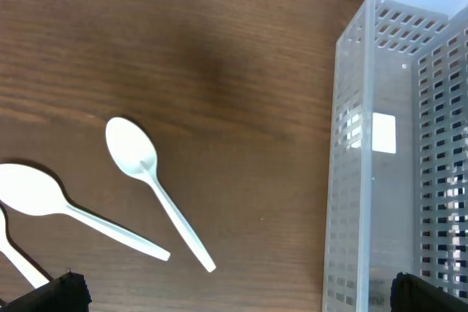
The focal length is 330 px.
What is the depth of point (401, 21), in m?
0.340
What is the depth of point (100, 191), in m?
0.301
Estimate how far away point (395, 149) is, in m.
0.369
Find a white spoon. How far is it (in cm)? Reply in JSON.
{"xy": [130, 145], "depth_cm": 30.8}
